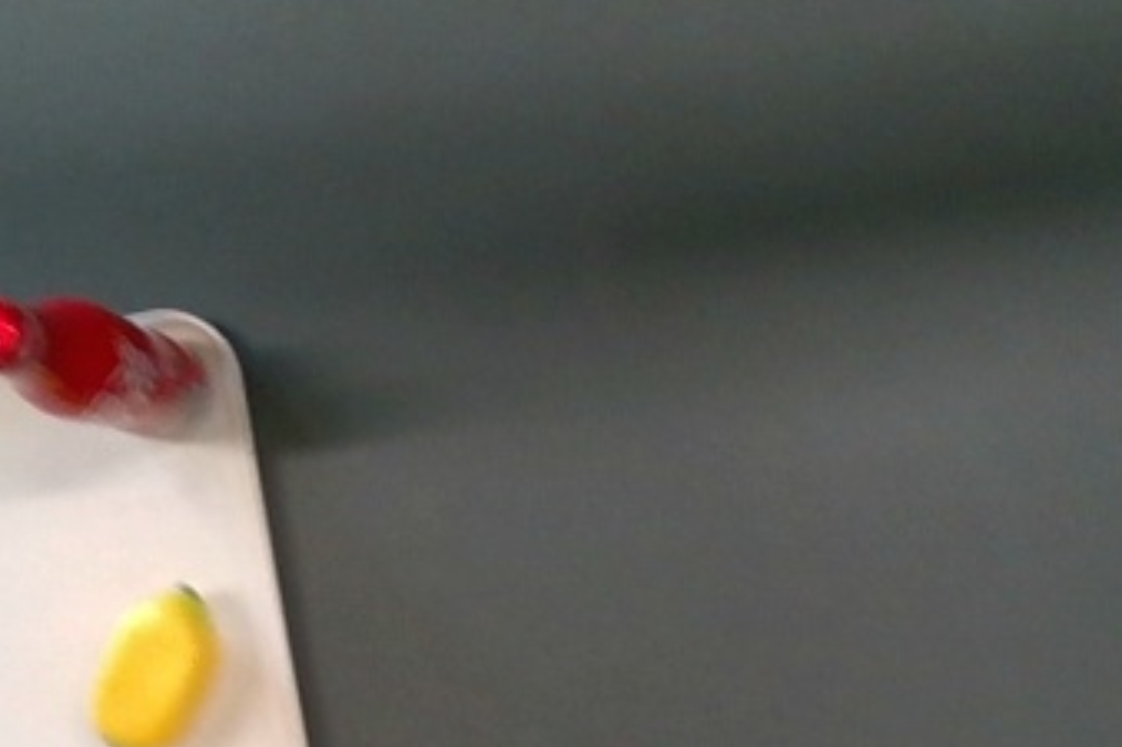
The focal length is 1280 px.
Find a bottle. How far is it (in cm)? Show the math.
Pixel: (87, 363)
Edges: (43, 405), (91, 303)
Span in the image = √((91 - 43)² + (405 - 303)²) = 113 px
True span ≈ 4.7 cm
Distance = focal length · true span / span in the image = 1280 · 4.7 / 113 = 53.2 cm
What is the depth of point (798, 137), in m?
0.656
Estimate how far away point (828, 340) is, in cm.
65.6
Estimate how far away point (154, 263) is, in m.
0.659
